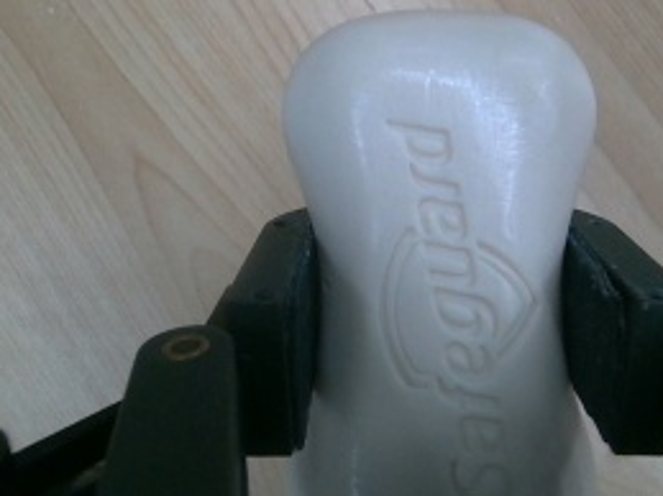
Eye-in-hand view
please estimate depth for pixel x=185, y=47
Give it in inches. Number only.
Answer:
6.5
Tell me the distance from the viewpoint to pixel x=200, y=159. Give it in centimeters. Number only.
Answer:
16.2
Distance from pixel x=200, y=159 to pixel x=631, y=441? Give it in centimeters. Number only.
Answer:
12.9
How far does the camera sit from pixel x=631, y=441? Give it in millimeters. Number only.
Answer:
71
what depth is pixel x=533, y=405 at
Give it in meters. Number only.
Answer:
0.078
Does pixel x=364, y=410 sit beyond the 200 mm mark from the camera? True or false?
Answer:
False
